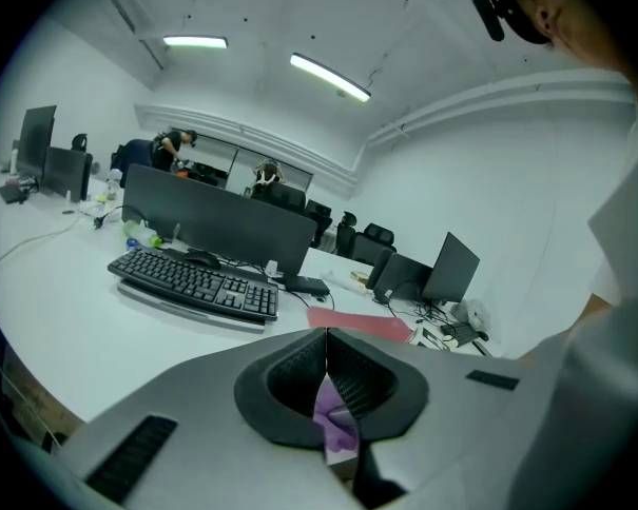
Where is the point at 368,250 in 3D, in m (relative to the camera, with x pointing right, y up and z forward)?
(0.564, 0.053, 1.764)

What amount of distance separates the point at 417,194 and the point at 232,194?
7.283 feet

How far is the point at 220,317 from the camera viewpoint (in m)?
0.302

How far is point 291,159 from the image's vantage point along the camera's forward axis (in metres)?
3.017

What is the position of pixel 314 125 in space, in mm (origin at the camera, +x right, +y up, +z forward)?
(-103, 2575, 2649)

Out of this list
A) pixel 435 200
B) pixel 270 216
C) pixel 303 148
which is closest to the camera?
pixel 270 216

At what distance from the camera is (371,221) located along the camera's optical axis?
105.64 inches

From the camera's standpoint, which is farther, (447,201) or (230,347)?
(447,201)

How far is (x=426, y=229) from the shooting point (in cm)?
164.6

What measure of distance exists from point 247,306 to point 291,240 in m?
0.311

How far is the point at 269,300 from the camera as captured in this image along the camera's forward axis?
0.390 meters

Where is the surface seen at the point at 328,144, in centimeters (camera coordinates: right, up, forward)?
(17.9, 223.8, 283.6)

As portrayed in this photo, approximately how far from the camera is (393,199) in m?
2.280

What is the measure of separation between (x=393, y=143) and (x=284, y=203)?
2.826 m

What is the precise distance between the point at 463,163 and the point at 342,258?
178.6 centimetres

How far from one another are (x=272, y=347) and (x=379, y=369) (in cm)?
5.5

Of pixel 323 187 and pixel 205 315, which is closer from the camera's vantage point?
pixel 205 315

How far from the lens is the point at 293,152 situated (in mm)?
2832

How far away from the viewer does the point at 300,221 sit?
57.6cm

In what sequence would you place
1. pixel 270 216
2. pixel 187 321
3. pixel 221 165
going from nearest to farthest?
pixel 187 321, pixel 270 216, pixel 221 165

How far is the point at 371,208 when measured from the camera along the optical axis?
9.145 feet

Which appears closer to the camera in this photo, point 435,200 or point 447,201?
point 447,201

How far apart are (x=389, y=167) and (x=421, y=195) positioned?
1130 mm
